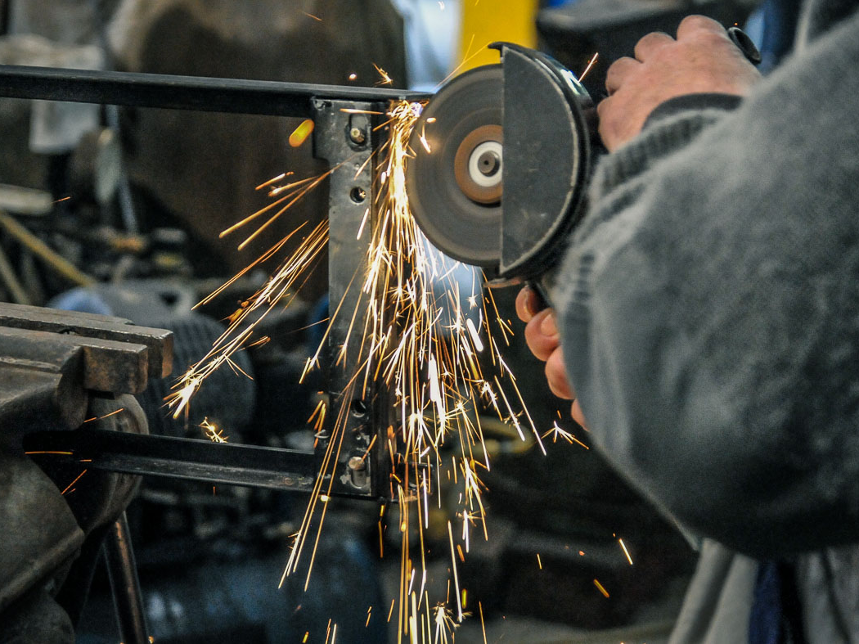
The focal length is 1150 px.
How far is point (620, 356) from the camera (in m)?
0.47
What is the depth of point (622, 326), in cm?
47.3
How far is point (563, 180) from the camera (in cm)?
62.6
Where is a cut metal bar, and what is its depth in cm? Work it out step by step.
Position in the image: (185, 458)
Edges: (27, 440), (316, 472)
Size in the image = sqrt((316 - 27)^2 + (472 - 440)^2) = 291 px
Real size ≈ 19.5 cm
Distance from the camera = focal length * real size / size in the image = 1150 * 19.5 / 291 = 77.1 cm
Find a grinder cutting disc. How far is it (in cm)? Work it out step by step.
Position in the image: (461, 168)
Edges: (459, 259), (468, 71)
Size in the image = sqrt((468 - 459)^2 + (259 - 71)^2) = 188 px
Real size ≈ 11.4 cm
Distance from the camera = focal length * real size / size in the image = 1150 * 11.4 / 188 = 69.7 cm
